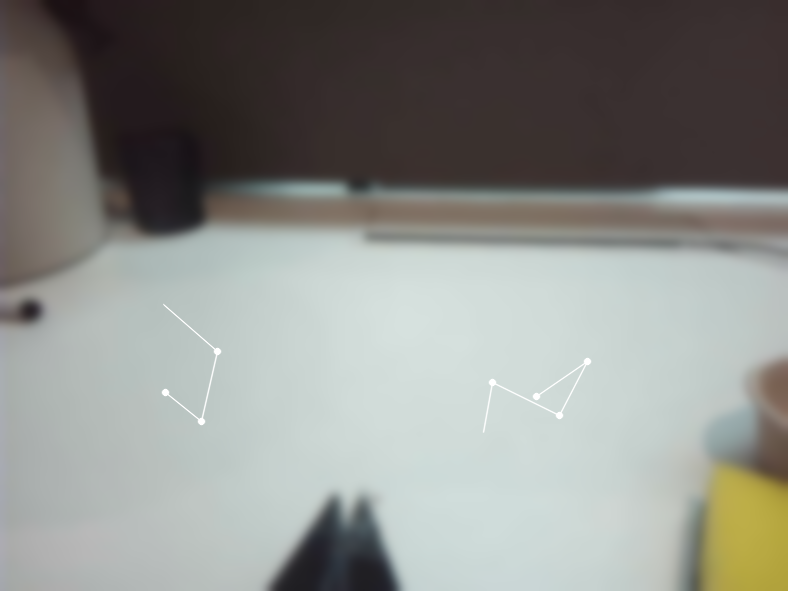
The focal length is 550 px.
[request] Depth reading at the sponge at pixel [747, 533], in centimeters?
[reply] Measured from the camera, the sponge at pixel [747, 533] is 24.2 centimeters away.
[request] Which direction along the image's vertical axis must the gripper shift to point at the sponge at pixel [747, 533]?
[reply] To aim directly at the sponge at pixel [747, 533], the end effector must shift, in its own camera frame, down.
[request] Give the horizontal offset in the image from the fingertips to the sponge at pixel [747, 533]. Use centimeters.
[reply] The left/right displacement of the sponge at pixel [747, 533] relative to the tool tip is 15.7 centimeters to the right.
